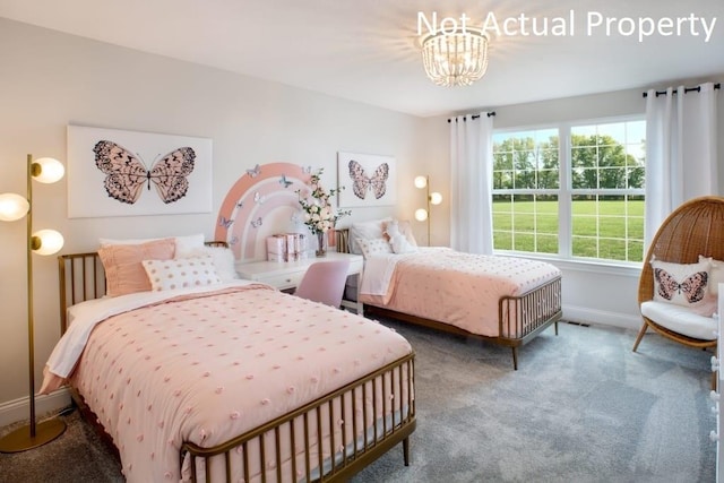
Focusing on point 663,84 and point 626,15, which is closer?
point 626,15

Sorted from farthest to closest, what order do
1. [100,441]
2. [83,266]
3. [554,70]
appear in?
[554,70], [83,266], [100,441]

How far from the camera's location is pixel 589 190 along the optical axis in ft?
15.1

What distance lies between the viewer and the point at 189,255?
2977mm

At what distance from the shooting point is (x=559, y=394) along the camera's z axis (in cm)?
288

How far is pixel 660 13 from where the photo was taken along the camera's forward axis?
2.41 meters

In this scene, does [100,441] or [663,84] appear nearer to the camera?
[100,441]

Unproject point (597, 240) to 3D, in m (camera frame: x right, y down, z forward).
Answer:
(2.57, -0.01, 4.60)

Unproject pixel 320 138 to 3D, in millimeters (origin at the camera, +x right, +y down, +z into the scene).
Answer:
(-427, -1065, 4367)

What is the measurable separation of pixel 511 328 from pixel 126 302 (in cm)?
270

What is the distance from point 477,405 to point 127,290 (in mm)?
2354

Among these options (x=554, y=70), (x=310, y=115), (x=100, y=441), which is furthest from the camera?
(x=310, y=115)

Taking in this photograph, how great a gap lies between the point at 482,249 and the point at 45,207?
14.0 ft

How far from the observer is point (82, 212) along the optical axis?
2797 millimetres

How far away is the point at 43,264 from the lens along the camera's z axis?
105 inches

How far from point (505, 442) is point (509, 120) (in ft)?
12.4

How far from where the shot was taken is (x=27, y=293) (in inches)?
101

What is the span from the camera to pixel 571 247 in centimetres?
475

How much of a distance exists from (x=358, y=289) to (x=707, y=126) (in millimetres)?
3484

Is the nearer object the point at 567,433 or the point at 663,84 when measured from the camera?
the point at 567,433

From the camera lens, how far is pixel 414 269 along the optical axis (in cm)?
399

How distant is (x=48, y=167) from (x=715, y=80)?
17.0ft

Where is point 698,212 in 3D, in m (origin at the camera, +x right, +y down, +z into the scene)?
(2.92, -0.26, 3.66)
